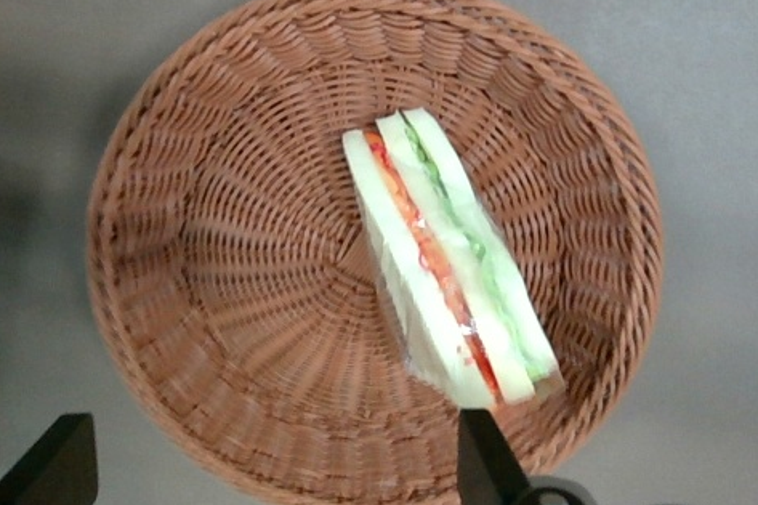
What side-to-side motion aligns the claw with the basket seen at (242, 303)?
Answer: 5.5 cm left
After going 50 cm forward, am I still short of the basket seen at (242, 303)?
Answer: no
